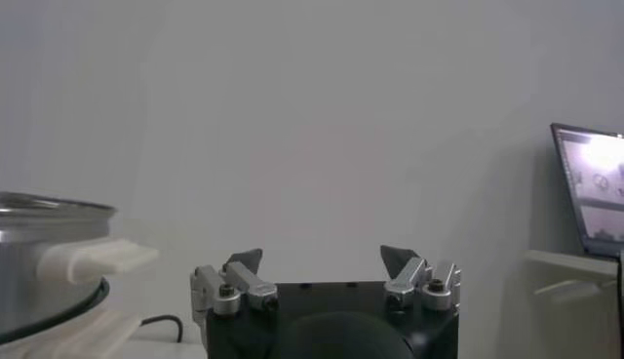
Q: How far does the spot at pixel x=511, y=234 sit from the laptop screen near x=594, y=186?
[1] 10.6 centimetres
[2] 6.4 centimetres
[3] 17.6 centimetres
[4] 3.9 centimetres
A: [3] 17.6 centimetres
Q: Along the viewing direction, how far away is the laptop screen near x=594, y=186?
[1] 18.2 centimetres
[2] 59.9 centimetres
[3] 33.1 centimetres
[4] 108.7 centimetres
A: [2] 59.9 centimetres
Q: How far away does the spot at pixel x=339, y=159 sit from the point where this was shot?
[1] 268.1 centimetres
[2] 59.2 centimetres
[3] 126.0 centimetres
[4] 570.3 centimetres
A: [2] 59.2 centimetres
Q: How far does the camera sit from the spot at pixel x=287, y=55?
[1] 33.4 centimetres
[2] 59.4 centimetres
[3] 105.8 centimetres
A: [2] 59.4 centimetres
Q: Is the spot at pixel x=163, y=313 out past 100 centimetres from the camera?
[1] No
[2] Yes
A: [1] No
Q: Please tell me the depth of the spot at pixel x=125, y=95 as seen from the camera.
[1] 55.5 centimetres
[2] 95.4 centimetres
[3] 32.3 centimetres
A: [1] 55.5 centimetres
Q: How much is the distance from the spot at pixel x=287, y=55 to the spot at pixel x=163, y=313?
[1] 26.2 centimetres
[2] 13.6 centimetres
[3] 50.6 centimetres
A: [3] 50.6 centimetres
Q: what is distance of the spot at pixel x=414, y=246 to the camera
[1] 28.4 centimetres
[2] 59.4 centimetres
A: [2] 59.4 centimetres
